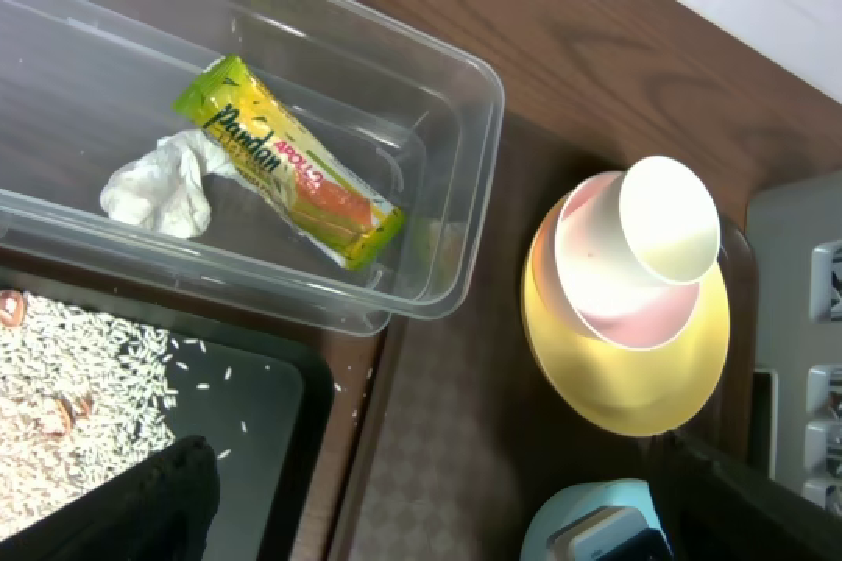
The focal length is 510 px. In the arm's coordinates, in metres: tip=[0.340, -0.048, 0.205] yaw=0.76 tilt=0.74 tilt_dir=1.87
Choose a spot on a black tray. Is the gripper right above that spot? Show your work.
Black tray: pixel (262, 407)
Spot straight below the gripper: (285, 405)
Gap right in the picture ≈ -0.013 m
Gap up in the picture ≈ 0.000 m
Picture right, in the arm's axes = (cos(yaw), sin(yaw)) = (cos(0.76), sin(0.76)) = (0.725, 0.689)
Picture up, in the arm's axes = (-sin(yaw), cos(yaw)) = (-0.689, 0.725)
Move = gap right * picture right + gap up * picture up = -0.013 * (0.725, 0.689) + 0.000 * (-0.689, 0.725) = (-0.009, -0.009) m
Target = tip + move = (0.340, -0.048) + (-0.009, -0.009) = (0.331, -0.057) m
Length of the move = sqrt((-0.009)^2 + (-0.009)^2) = 0.013 m
Lined up (within 0.02 m)? 0.013 < 0.02, so yes
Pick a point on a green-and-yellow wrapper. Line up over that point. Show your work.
Green-and-yellow wrapper: pixel (289, 161)
Spot straight below the gripper: (285, 405)
Gap right in the picture ≈ -0.010 m
Gap up in the picture ≈ 0.138 m
Picture right, in the arm's axes = (cos(yaw), sin(yaw)) = (cos(0.76), sin(0.76)) = (0.725, 0.689)
Picture up, in the arm's axes = (-sin(yaw), cos(yaw)) = (-0.689, 0.725)
Move = gap right * picture right + gap up * picture up = -0.010 * (0.725, 0.689) + 0.138 * (-0.689, 0.725) = (-0.102, 0.093) m
Target = tip + move = (0.340, -0.048) + (-0.102, 0.093) = (0.238, 0.045) m
Length of the move = sqrt((-0.102)^2 + 0.093^2) = 0.138 m
Lined up before the move (within 0.02 m)? 0.138 >= 0.02, so no
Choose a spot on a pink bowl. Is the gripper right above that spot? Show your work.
Pink bowl: pixel (590, 281)
Spot straight below the gripper: (285, 405)
Gap right in the picture ≈ 0.184 m
Gap up in the picture ≈ 0.080 m
Picture right, in the arm's axes = (cos(yaw), sin(yaw)) = (cos(0.76), sin(0.76)) = (0.725, 0.689)
Picture up, in the arm's axes = (-sin(yaw), cos(yaw)) = (-0.689, 0.725)
Move = gap right * picture right + gap up * picture up = 0.184 * (0.725, 0.689) + 0.080 * (-0.689, 0.725) = (0.078, 0.185) m
Target = tip + move = (0.340, -0.048) + (0.078, 0.185) = (0.418, 0.137) m
Length of the move = sqrt(0.078^2 + 0.185^2) = 0.201 m
Lined up (within 0.02 m)? 0.201 >= 0.02, so no
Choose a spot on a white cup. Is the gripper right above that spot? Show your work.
White cup: pixel (668, 220)
Spot straight below the gripper: (285, 405)
Gap right in the picture ≈ 0.207 m
Gap up in the picture ≈ 0.111 m
Picture right, in the arm's axes = (cos(yaw), sin(yaw)) = (cos(0.76), sin(0.76)) = (0.725, 0.689)
Picture up, in the arm's axes = (-sin(yaw), cos(yaw)) = (-0.689, 0.725)
Move = gap right * picture right + gap up * picture up = 0.207 * (0.725, 0.689) + 0.111 * (-0.689, 0.725) = (0.074, 0.223) m
Target = tip + move = (0.340, -0.048) + (0.074, 0.223) = (0.414, 0.175) m
Length of the move = sqrt(0.074^2 + 0.223^2) = 0.235 m
Lined up (within 0.02 m)? 0.235 >= 0.02, so no
